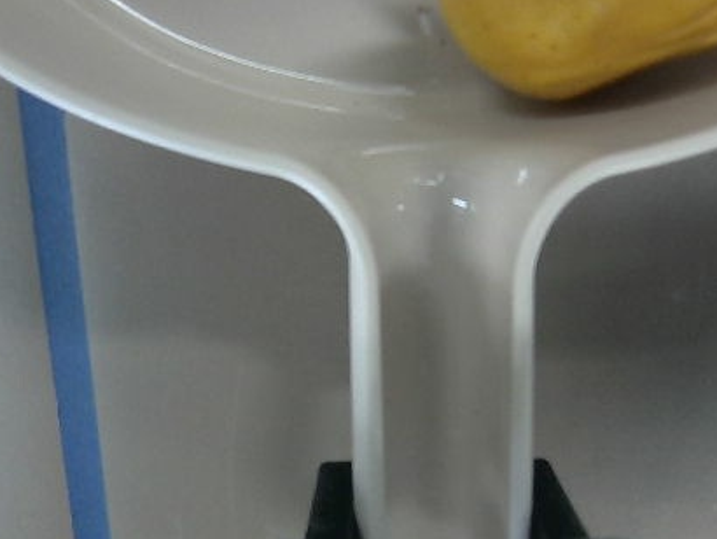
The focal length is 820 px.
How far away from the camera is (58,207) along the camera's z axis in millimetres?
198

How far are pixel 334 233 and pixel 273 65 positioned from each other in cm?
4.4

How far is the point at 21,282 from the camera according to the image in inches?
7.99

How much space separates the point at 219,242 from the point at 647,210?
10.5cm

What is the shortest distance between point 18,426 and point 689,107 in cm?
17.5

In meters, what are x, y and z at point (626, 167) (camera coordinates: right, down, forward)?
(0.042, -0.016, 0.128)

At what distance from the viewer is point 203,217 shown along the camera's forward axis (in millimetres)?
199

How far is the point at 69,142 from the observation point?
195mm

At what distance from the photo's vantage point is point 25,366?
20.8 centimetres

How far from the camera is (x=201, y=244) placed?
0.659 feet

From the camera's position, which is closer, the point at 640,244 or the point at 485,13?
the point at 485,13

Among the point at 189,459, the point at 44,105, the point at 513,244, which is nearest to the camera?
the point at 513,244

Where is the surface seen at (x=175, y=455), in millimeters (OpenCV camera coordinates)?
(-48, 49, 215)

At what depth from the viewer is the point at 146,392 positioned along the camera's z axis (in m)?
0.210

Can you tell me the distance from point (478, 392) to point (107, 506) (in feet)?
0.415

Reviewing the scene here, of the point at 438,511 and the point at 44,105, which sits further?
the point at 44,105

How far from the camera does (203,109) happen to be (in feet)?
0.488

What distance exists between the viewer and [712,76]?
14.8 cm

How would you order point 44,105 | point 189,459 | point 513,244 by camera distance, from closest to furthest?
point 513,244 → point 44,105 → point 189,459

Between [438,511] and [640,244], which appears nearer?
[438,511]

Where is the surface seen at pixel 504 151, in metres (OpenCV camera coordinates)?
(0.024, -0.019, 0.134)

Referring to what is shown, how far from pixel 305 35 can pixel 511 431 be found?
94mm

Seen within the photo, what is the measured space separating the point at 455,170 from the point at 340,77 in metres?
0.052
